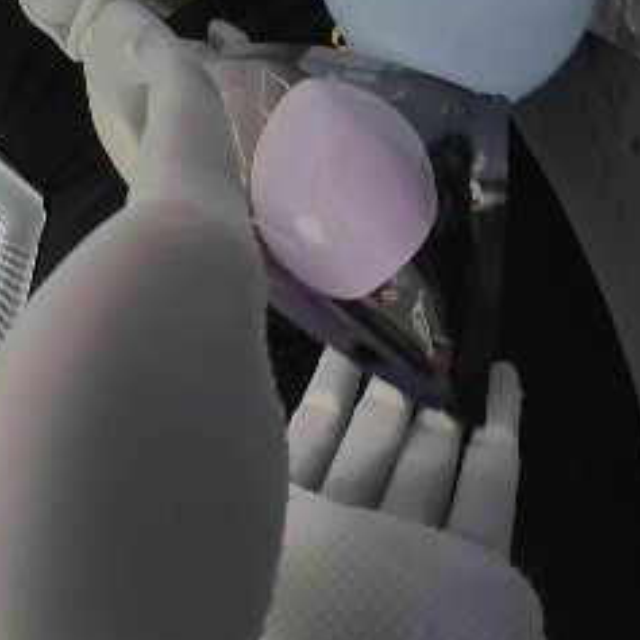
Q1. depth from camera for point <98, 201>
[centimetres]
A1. The depth is 124.9 cm.

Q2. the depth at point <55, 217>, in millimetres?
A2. It's 1418 mm away.

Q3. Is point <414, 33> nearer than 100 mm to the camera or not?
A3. No.

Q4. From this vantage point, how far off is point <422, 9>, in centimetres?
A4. Its depth is about 14.9 cm.

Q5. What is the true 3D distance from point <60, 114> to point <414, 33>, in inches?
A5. It's about 64.3 in.

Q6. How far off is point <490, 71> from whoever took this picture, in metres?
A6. Depth: 0.165 m.

